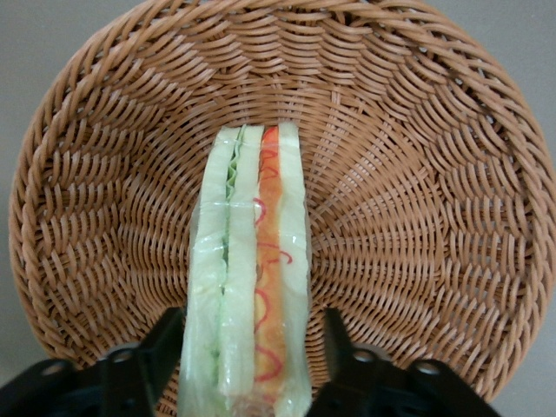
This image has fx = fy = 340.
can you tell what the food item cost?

No, price isn't shown.

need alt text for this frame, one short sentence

A wrapped sandwich sits in a round wicker basket between two black gripper fingers.

Which one is more distant from the lens: the spot at x=435, y=20 or the reddish-brown wicker basket near x=416, y=175? Format: JSON

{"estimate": "reddish-brown wicker basket near x=416, y=175"}

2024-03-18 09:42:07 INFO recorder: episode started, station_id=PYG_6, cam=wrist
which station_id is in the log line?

PYG_6

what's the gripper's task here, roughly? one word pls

Pick-and-place

Identify whichever of the spot at x=39, y=385 and the spot at x=195, y=89 lies farther from the camera. Format: JSON

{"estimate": "spot at x=195, y=89"}

